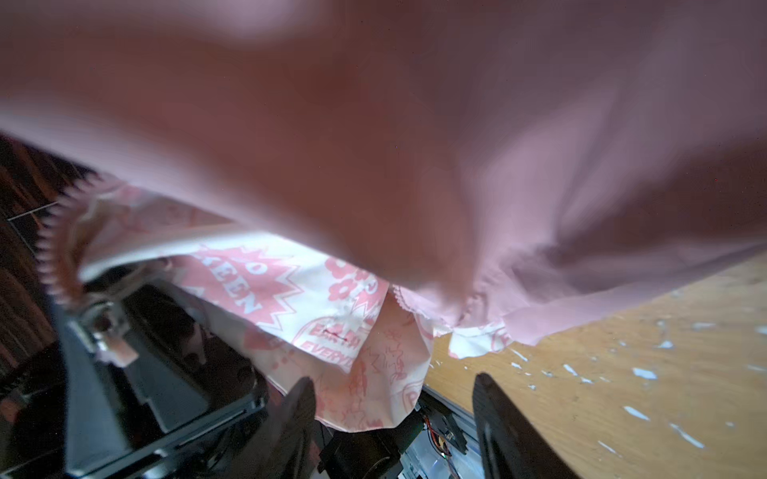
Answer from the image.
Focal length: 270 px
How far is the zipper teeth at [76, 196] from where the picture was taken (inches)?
3.4 in
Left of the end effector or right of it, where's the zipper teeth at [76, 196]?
left
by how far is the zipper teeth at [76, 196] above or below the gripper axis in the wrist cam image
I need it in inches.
up by 2.4 in
